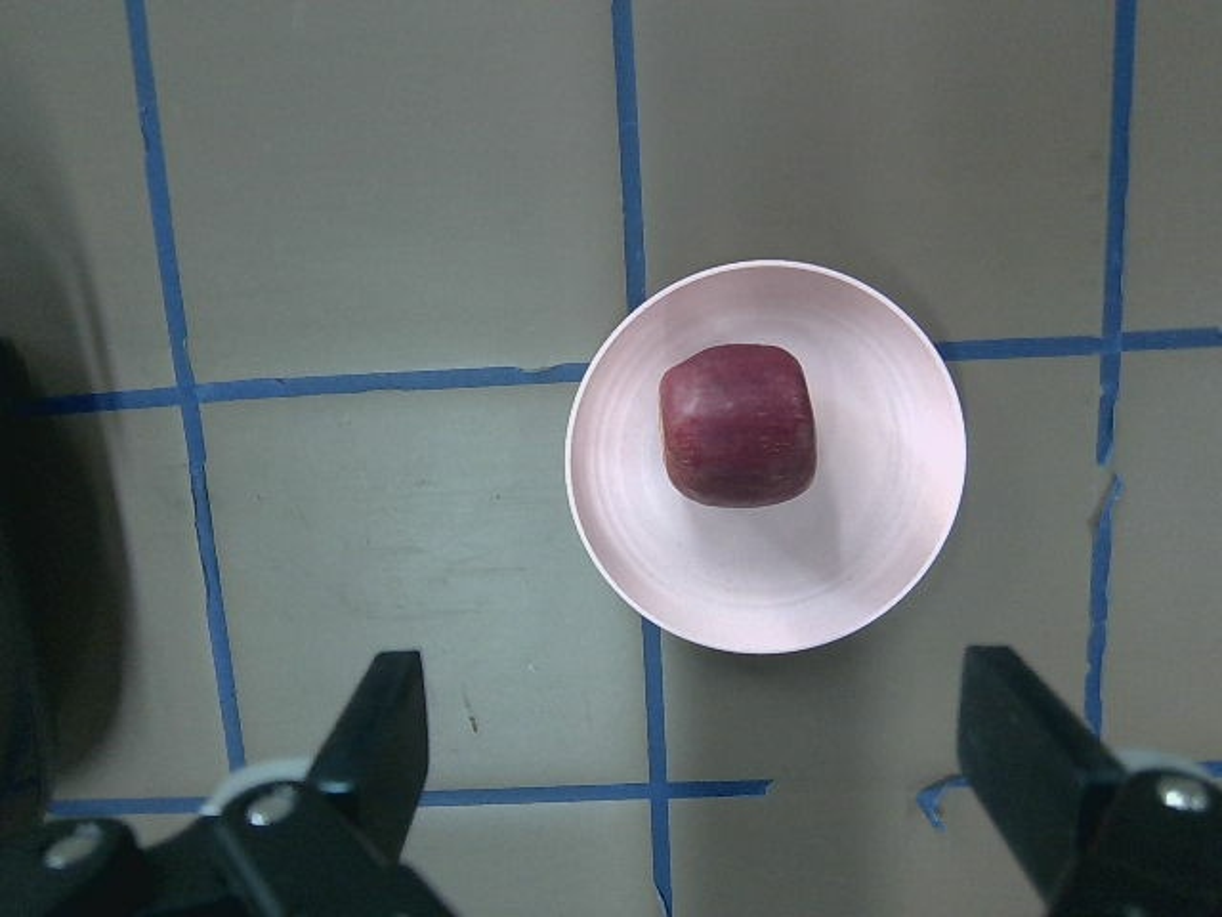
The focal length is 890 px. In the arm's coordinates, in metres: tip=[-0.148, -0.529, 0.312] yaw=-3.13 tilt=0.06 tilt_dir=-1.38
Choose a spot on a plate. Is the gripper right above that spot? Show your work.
Plate: pixel (795, 574)
Spot straight below the gripper: (670, 461)
Error right in the image ≈ 0.065 m
Error up in the image ≈ -0.071 m
Image right, in the arm's axes = (cos(yaw), sin(yaw)) = (cos(-3.13), sin(-3.13)) = (-1.000, -0.012)
Image up, in the arm's axes = (-sin(yaw), cos(yaw)) = (0.012, -1.000)
Move = error right * image right + error up * image up = 0.065 * (-1.000, -0.012) + (-0.071) * (0.012, -1.000) = (-0.066, 0.070) m
New position = tip + move = (-0.148, -0.529) + (-0.066, 0.070) = (-0.214, -0.459) m
Distance to move = sqrt((-0.066)^2 + 0.070^2) = 0.096 m
Lined up (within 0.02 m)? 0.096 >= 0.02, so no
